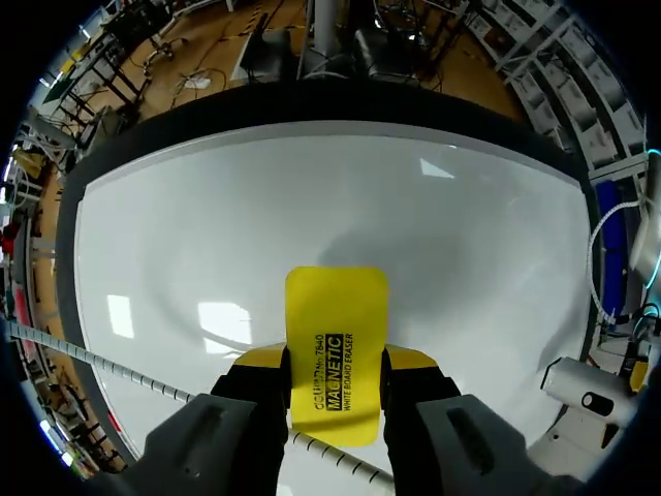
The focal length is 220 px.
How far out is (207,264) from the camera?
0.495 feet

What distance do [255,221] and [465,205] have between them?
180mm

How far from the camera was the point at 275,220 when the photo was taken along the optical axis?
15.7 cm

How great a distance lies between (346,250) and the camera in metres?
0.160

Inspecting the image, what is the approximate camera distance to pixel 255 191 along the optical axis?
0.515 feet

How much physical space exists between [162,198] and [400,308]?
0.755 feet

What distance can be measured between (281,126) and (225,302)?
15.2 centimetres

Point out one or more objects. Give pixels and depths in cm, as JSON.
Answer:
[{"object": "flat yellow rectangular eraser", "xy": [337, 310], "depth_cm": 9.1}]

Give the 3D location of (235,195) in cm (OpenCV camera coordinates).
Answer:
(-7.9, -4.5, 15.6)

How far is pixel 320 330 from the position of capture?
90 millimetres

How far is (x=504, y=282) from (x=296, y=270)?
8.03 inches

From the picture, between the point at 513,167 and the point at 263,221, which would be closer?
the point at 263,221

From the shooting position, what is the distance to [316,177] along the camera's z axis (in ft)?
0.528

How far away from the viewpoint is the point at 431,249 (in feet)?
0.541

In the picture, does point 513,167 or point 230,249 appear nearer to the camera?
point 230,249

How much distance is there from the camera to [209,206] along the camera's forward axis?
0.153m

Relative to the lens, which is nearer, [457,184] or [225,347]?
[225,347]

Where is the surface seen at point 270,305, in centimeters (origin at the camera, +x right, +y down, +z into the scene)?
(-4.9, 3.9, 15.3)
